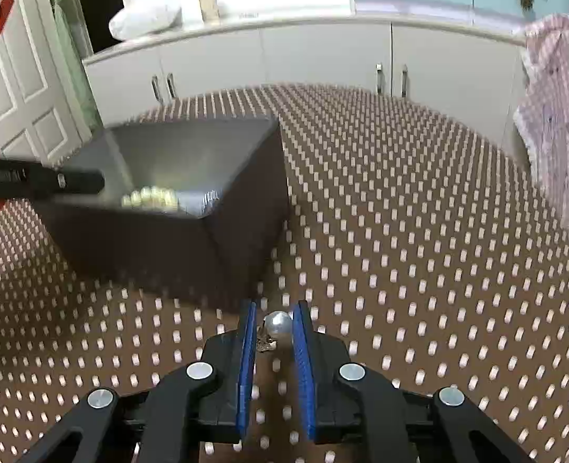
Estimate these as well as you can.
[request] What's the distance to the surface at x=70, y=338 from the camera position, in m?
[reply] 0.153 metres
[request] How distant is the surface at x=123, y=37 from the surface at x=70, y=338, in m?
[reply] 1.451 metres
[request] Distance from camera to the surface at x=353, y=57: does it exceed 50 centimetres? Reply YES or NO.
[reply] YES
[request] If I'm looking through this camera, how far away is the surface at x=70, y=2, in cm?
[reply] 150.9 centimetres
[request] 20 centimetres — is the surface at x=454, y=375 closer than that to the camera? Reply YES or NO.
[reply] YES
